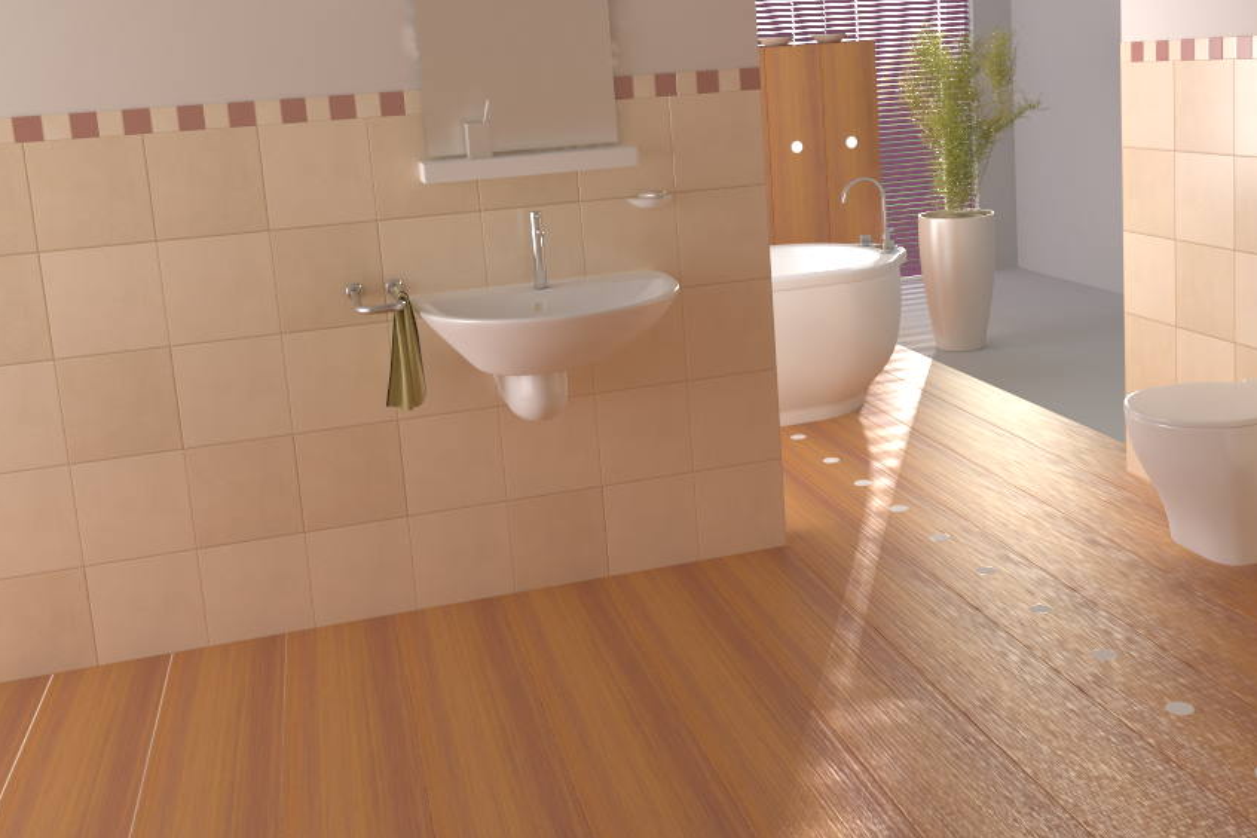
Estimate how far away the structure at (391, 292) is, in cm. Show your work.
Endpoints: (351, 301), (405, 295)
Real span ≈ 13.5 cm
Span in pixels = √((405 - 351)² + (301 - 295)²) = 54 px
Focal length ≈ 1320 px
Distance from the camera = focal length · real span / span in pixels = 1320 · 13.5 / 54 = 330.0 cm
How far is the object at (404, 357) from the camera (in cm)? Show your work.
Endpoints: (407, 294), (398, 408)
Real span ≈ 28.7 cm
Span in pixels = √((407 - 398)² + (408 - 294)²) = 114 px
Distance from the camera = focal length · real span / span in pixels = 1320 · 28.7 / 114 = 332.3 cm
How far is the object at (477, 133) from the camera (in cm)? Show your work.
Endpoints: (484, 100), (487, 158)
Real span ≈ 14.9 cm
Span in pixels = √((487 - 484)² + (158 - 100)²) = 58 px
Distance from the camera = focal length · real span / span in pixels = 1320 · 14.9 / 58 = 339.1 cm
